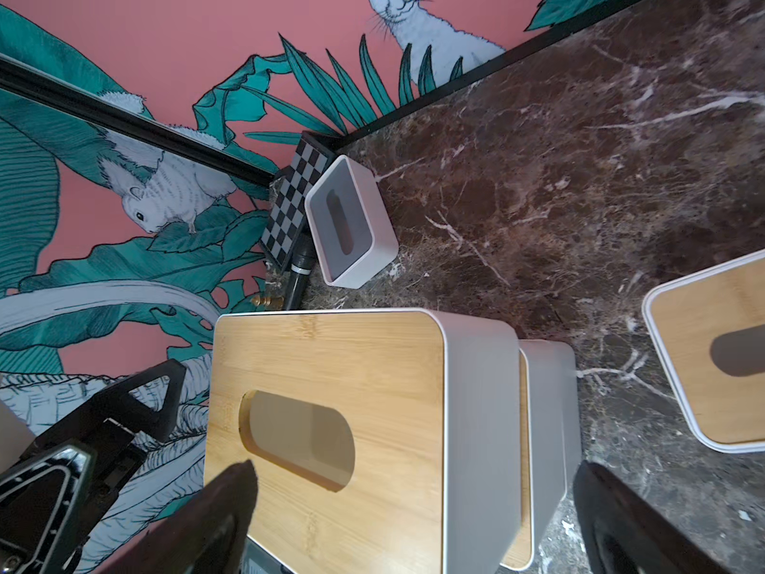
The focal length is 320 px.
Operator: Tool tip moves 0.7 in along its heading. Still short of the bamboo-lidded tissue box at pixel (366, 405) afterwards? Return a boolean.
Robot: true
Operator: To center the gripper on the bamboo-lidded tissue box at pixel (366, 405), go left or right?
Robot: left
